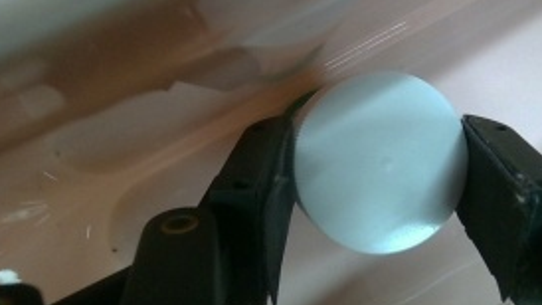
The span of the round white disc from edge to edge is 4 cm.
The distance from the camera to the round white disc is 9 cm.
